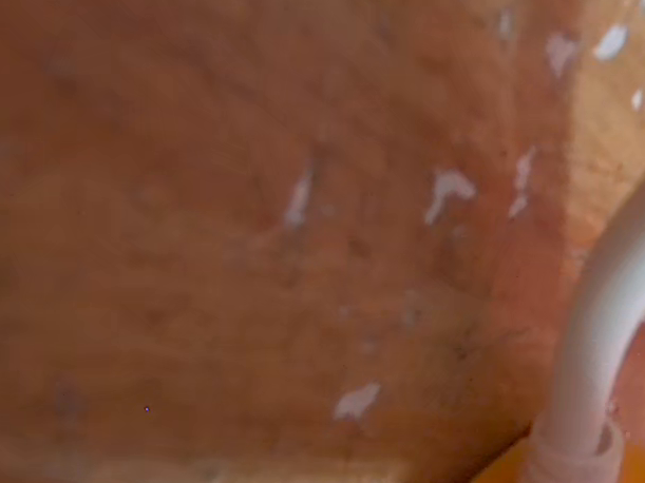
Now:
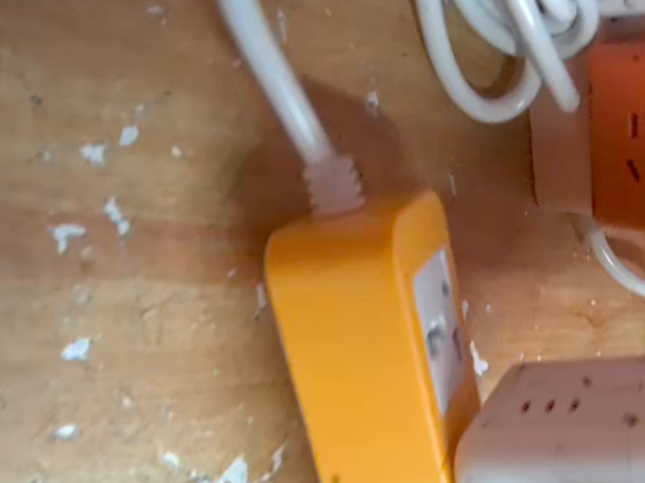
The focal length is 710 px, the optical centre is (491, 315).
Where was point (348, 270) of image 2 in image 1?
moved
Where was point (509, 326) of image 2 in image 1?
out of view
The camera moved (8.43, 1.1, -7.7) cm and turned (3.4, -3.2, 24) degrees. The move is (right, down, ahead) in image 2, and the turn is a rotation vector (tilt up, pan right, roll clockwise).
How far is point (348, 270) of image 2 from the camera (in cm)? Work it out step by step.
Match in image 1: it moved, so can't triangulate
Depth ≈ 15.5 cm
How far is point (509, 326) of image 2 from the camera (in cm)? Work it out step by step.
Match in image 1: out of view, so can't triangulate
Depth ≈ 28.5 cm
